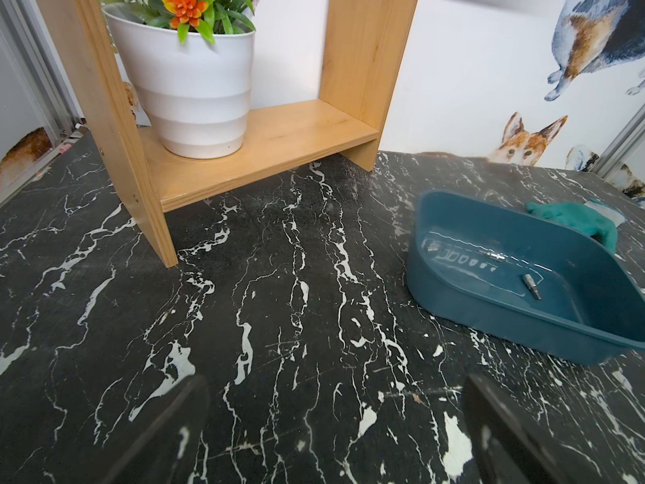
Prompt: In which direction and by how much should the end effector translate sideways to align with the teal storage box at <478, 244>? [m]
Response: right by 0.203 m

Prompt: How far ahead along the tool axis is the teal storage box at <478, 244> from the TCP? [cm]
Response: 27.8 cm

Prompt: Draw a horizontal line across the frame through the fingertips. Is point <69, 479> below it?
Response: yes

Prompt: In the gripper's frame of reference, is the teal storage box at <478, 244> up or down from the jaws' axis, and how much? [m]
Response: down by 0.098 m

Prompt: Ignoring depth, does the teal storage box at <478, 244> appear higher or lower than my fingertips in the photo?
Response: higher

